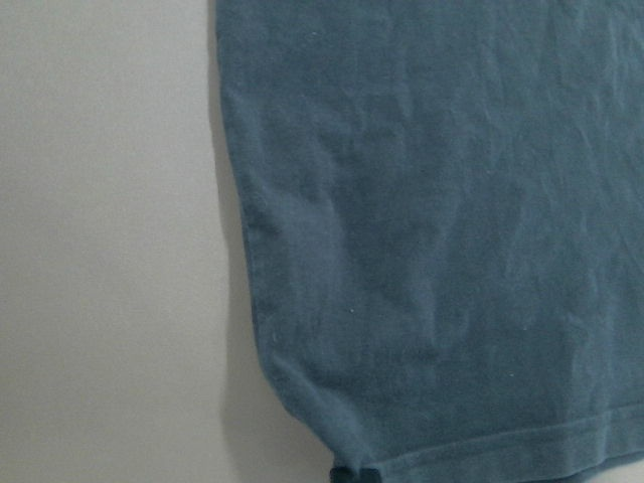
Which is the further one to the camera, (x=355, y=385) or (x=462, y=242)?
(x=462, y=242)

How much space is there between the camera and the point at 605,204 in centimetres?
24.9

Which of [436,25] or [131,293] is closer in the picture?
[131,293]

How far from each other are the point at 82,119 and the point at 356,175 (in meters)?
0.113

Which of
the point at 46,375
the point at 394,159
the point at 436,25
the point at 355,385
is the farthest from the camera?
the point at 436,25

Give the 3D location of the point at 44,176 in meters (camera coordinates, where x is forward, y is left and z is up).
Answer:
(0.173, 0.103, 0.025)

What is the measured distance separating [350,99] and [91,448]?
6.87 inches

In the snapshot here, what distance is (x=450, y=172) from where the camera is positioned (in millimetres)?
224

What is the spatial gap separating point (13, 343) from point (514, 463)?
7.98 inches

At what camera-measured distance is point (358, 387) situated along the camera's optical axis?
0.627 feet

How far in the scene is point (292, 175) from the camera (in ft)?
0.652

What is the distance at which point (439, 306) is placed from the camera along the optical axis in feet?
0.686

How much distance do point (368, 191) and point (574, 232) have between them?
4.47 inches

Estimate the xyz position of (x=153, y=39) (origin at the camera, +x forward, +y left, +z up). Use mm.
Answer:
(194, 70, 85)

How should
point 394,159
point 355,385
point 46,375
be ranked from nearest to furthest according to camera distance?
point 46,375 → point 355,385 → point 394,159

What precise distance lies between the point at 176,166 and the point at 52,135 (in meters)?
0.046

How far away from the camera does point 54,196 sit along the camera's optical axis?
0.566 ft

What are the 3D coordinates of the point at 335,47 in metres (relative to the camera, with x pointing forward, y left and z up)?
(0.218, -0.006, 0.091)

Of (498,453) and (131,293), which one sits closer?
(131,293)

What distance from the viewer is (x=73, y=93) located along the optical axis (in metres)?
0.181

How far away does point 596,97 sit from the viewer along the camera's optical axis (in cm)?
26.0

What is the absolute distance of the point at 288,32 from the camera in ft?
0.695
